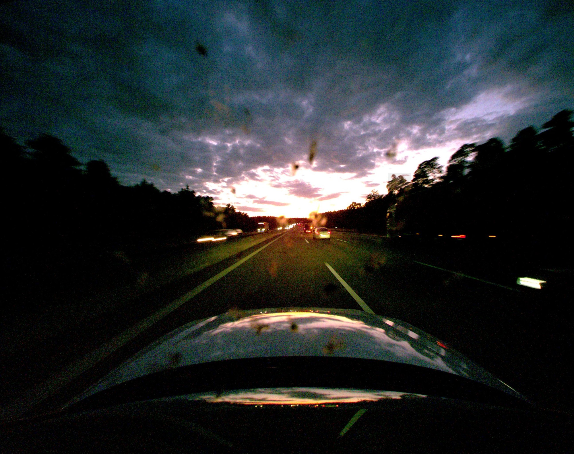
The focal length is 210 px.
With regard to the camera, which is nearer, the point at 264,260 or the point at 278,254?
the point at 264,260

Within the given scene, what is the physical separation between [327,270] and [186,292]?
174 inches

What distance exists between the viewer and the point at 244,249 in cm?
1457

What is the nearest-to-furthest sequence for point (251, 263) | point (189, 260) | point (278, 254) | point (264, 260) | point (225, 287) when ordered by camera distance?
point (225, 287) < point (189, 260) < point (251, 263) < point (264, 260) < point (278, 254)

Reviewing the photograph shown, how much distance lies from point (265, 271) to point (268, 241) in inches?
631

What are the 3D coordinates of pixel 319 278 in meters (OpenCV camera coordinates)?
(0.84, 1.53, 6.26)

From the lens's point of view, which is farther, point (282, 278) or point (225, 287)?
point (282, 278)

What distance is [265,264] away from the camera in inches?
344

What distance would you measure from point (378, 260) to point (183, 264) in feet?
25.3

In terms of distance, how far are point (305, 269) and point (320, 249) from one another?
23.7ft

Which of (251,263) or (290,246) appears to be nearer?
(251,263)

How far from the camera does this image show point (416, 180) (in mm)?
67112

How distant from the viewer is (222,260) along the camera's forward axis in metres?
9.93

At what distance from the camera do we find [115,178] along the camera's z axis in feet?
191

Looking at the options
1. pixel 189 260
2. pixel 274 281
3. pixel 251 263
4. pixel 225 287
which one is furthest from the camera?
pixel 251 263

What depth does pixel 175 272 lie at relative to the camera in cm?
639

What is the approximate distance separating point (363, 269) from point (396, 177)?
80303 mm

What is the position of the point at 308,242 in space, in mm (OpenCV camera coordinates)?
(1688, 1602, 20888)

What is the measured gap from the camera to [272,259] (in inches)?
404

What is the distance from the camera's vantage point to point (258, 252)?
13111 mm

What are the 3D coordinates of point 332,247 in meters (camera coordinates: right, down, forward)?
(2.96, 1.54, 15.54)

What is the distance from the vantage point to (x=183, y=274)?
6614mm

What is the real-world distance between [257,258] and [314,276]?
4549mm
